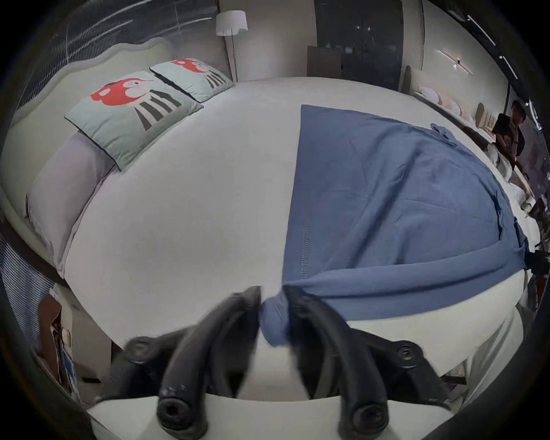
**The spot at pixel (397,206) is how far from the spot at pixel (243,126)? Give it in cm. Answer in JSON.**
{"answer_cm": 32.4}

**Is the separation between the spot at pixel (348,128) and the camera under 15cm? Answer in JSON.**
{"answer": false}

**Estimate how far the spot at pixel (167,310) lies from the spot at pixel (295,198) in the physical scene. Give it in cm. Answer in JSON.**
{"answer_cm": 18.0}

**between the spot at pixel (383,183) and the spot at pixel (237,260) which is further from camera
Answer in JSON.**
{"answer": "spot at pixel (383,183)"}

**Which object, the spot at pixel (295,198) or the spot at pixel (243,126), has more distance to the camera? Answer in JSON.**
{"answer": "spot at pixel (243,126)"}

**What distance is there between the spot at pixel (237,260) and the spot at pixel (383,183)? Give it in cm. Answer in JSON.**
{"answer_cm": 19.1}

